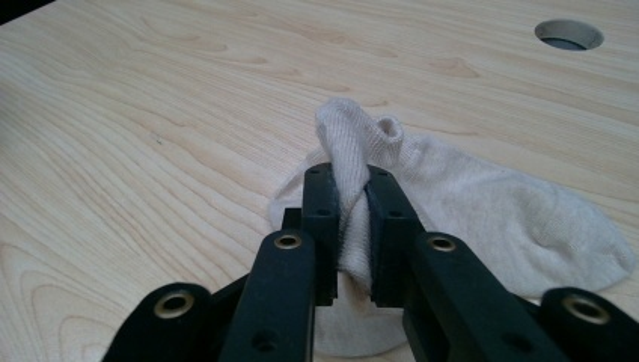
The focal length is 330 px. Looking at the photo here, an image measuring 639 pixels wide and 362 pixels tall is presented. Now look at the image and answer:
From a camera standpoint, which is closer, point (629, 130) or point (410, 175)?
point (410, 175)

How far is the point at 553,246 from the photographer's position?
14.0cm

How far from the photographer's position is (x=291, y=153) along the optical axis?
0.218 metres

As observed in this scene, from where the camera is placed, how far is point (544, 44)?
0.267 m

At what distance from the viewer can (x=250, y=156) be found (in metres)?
0.220

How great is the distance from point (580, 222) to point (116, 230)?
0.239 meters

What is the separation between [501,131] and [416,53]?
10.4 centimetres

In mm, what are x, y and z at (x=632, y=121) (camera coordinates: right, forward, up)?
(201, 209, 38)

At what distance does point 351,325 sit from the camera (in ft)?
0.440

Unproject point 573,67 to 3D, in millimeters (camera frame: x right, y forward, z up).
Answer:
(193, 247, 86)

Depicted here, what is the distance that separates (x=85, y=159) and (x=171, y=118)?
2.58 inches

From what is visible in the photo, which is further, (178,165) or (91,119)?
(91,119)

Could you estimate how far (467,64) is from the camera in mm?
261

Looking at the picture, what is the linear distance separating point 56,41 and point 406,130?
38.3cm

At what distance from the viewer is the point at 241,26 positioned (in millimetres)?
331

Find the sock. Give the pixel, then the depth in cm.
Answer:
(483,210), 16.0 cm

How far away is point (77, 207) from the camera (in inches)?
8.16

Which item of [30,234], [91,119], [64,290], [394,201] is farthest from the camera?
[91,119]
